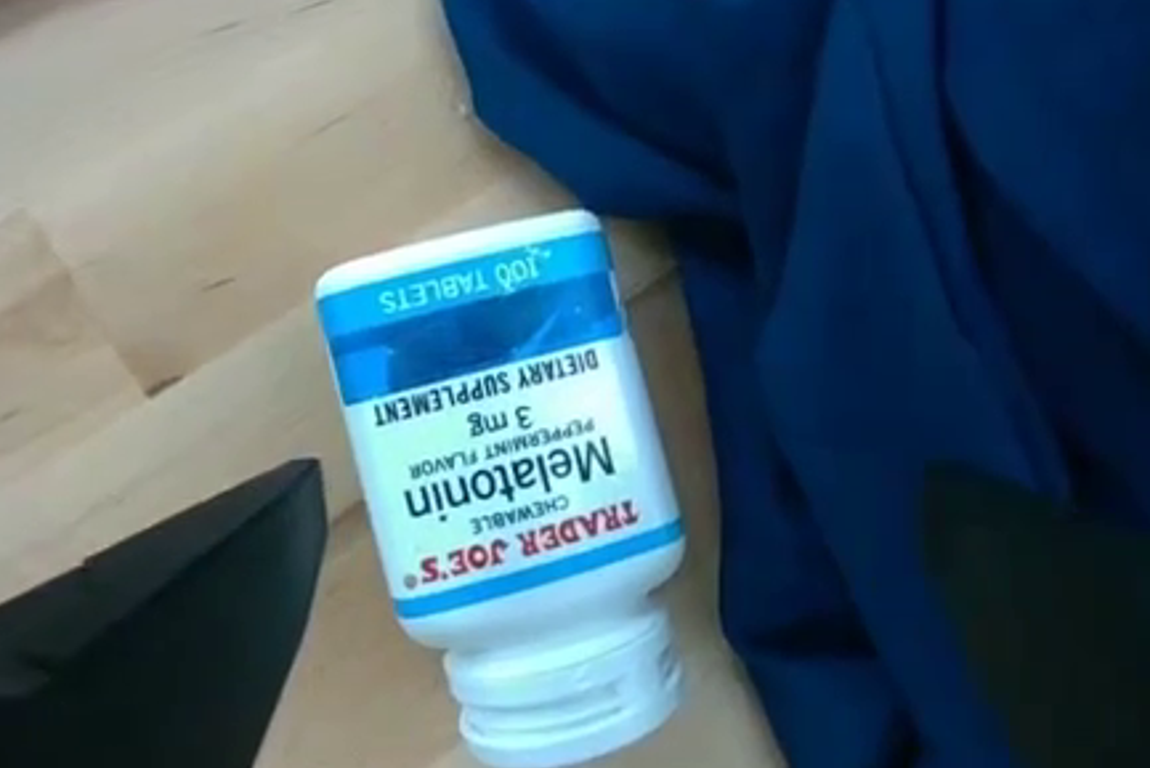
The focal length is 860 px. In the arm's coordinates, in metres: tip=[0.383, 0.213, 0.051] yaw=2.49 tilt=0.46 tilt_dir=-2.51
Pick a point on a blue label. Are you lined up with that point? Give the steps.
Blue label: at (503, 492)
Spot straight below the gripper: (594, 479)
Offset right in the picture ≈ -0.014 m
Offset up in the picture ≈ -0.002 m
Picture right, in the arm's axes = (cos(yaw), sin(yaw)) = (cos(2.49), sin(2.49)) = (-0.795, 0.606)
Picture up, in the arm's axes = (-sin(yaw), cos(yaw)) = (-0.606, -0.795)
Move = offset right · picture right + offset up · picture up = -0.014 · (-0.795, 0.606) + (-0.002) · (-0.606, -0.795) = (0.012, -0.007) m
Goal = tip + move = (0.383, 0.213) + (0.012, -0.007) = (0.395, 0.206) m
Length of the move = √(0.012² + (-0.007)²) = 0.014 m
Lined up (within 0.02 m)? 0.014 < 0.02, so yes
